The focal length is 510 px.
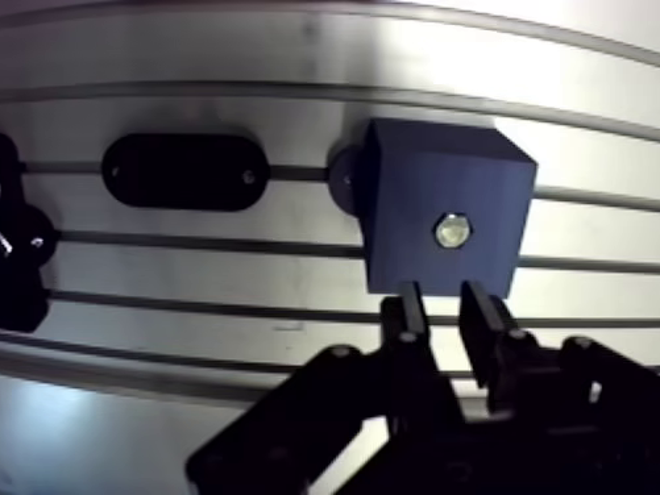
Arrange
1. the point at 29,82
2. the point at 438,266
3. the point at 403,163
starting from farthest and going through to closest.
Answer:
the point at 29,82 → the point at 438,266 → the point at 403,163

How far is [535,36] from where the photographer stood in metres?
0.257

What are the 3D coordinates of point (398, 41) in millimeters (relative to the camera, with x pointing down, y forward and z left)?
(-113, 258, -37)

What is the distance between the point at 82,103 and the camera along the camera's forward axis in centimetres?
27.5

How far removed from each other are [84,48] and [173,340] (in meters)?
0.211

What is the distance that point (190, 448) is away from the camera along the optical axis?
1.271ft

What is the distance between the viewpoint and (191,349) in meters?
0.356

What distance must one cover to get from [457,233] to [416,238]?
0.77 inches

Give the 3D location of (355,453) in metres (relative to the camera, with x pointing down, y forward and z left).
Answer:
(0.168, 0.387, -0.019)

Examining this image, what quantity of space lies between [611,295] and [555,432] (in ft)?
0.967

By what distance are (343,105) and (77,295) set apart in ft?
0.777

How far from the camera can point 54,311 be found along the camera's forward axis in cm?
34.5

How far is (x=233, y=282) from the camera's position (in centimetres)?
33.0

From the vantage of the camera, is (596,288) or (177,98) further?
(596,288)

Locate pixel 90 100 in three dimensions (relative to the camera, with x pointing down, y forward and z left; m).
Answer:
(-0.089, 0.274, 0.147)

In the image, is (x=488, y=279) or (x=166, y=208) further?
(x=166, y=208)

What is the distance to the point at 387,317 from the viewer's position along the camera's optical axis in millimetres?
160

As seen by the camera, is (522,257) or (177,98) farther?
(522,257)

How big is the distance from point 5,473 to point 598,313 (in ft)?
1.966

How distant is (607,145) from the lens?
280 mm

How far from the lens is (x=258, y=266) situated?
324 millimetres

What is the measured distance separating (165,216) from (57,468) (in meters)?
0.310

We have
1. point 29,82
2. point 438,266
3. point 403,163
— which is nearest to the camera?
point 403,163
